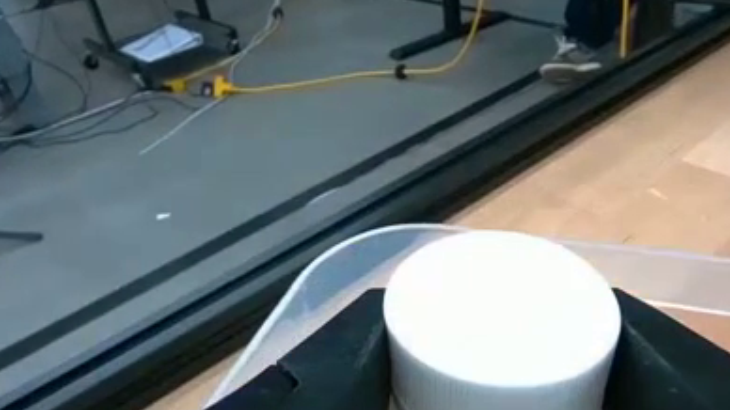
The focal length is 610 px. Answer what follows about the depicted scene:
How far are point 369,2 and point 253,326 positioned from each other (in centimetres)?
364.3

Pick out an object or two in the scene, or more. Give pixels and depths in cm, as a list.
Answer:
- bottle (501, 341): 8.7 cm

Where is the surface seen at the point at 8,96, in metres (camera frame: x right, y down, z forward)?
(-1.533, -0.467, 2.775)

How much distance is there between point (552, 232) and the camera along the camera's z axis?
0.862 feet

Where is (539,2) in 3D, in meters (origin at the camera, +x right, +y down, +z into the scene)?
(0.952, -1.099, 3.252)

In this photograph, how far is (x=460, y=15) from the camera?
10.031 feet

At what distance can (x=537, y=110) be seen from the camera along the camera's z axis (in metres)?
0.322

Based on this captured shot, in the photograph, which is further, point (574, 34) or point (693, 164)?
point (574, 34)

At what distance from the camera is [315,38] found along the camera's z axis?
3234 mm

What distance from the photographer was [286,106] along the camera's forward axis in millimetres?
2549

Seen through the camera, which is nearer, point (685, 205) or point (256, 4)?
point (685, 205)

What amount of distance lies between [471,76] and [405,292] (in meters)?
2.560

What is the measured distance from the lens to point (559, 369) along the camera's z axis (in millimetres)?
81

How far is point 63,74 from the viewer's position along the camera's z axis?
311.5 centimetres

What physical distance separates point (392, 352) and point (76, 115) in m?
2.933

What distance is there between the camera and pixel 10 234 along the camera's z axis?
1.958 m

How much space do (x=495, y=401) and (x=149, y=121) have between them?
2.683 m

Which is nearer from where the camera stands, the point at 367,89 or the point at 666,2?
the point at 666,2
